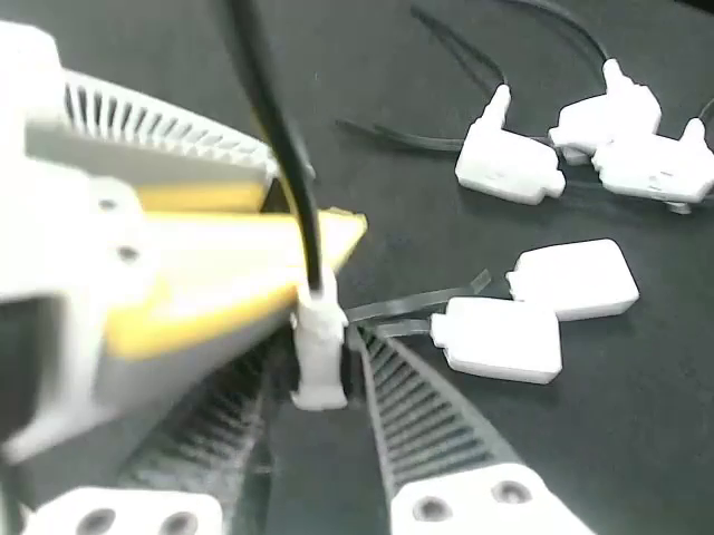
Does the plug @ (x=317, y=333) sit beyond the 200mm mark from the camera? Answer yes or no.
no

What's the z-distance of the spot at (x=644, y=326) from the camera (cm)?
approx. 25.2cm

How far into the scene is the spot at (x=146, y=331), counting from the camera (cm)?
approx. 7.5cm

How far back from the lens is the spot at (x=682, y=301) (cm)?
approx. 25.7cm

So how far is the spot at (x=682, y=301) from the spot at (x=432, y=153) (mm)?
approx. 156mm

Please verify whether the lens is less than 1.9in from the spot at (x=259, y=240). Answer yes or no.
no

